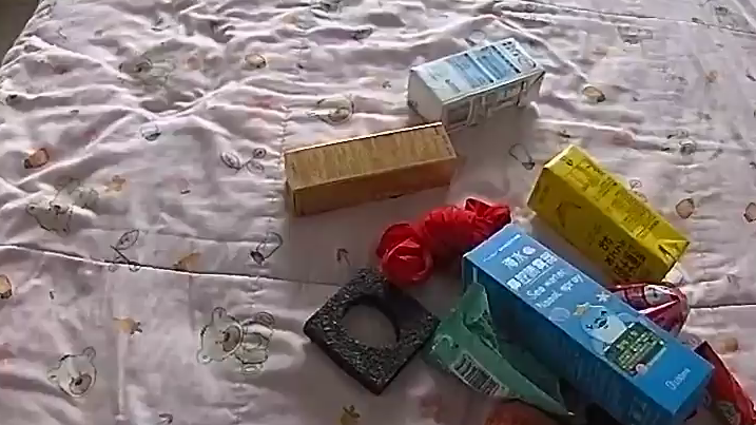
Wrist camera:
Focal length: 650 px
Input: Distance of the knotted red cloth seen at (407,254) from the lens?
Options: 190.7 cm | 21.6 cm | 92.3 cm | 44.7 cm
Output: 44.7 cm
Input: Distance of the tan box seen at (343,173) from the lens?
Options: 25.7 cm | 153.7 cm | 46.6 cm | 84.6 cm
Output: 46.6 cm
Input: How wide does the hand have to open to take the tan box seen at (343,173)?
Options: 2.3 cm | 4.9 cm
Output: 4.9 cm
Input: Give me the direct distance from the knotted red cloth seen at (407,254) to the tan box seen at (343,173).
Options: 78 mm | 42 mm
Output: 78 mm
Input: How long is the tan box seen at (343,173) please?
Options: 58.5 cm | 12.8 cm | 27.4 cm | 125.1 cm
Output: 12.8 cm
